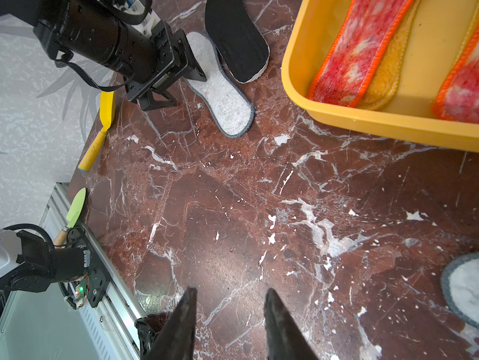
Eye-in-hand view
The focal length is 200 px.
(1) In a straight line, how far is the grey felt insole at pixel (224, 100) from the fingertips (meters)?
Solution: Estimated at 0.292 m.
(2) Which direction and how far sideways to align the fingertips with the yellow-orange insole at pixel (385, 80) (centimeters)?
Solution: 16.1 cm to the right, more or less.
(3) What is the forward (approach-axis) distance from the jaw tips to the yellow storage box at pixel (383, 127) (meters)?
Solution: Roughly 0.108 m.
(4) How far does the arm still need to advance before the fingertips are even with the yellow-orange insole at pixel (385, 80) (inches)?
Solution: The yellow-orange insole at pixel (385, 80) is 6.6 in ahead.
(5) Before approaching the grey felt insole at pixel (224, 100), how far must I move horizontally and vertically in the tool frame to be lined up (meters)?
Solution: To center the grey felt insole at pixel (224, 100) on the tool axis, the gripper moves 0.009 m to the left and 0.050 m up.
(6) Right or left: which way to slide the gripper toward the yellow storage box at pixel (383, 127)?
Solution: Right, judging by the image.
